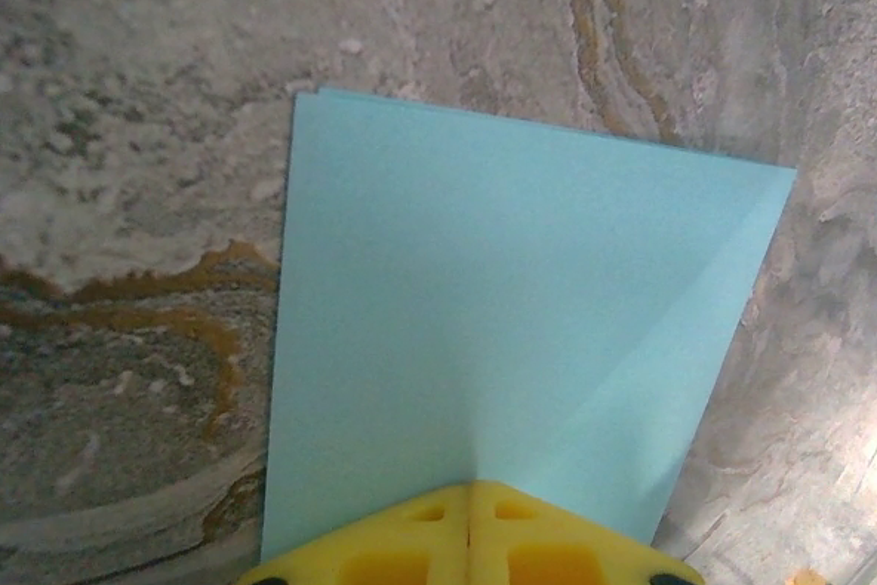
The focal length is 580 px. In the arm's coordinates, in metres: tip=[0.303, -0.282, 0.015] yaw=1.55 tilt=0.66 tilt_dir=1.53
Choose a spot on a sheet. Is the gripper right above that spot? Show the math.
Sheet: at (522, 296)
Spot straight below the gripper: (460, 513)
Offset right in the image ≈ 0.009 m
Offset up in the image ≈ 0.036 m
Image right, in the arm's axes = (cos(yaw), sin(yaw)) = (cos(1.55), sin(1.55)) = (0.021, 1.000)
Image up, in the arm's axes = (-sin(yaw), cos(yaw)) = (-1.000, 0.021)
Move = offset right · image right + offset up · image up = 0.009 · (0.021, 1.000) + 0.036 · (-1.000, 0.021) = (-0.036, 0.010) m
Goal = tip + move = (0.303, -0.282) + (-0.036, 0.010) = (0.267, -0.272) m
Length of the move = √((-0.036)² + 0.010²) = 0.037 m
Lined up (within 0.02 m)? 0.037 ≥ 0.02, so no
